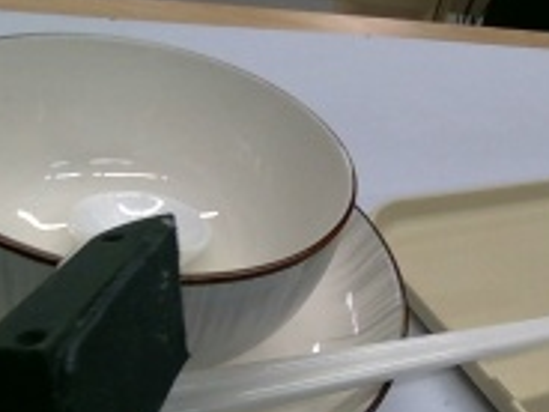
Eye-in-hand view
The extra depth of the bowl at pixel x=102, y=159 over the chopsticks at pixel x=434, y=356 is 47 mm.
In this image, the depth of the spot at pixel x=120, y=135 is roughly 227 mm.
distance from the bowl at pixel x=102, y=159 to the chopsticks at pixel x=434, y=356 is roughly 126 mm
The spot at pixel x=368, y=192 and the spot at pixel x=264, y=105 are 120 mm apart.
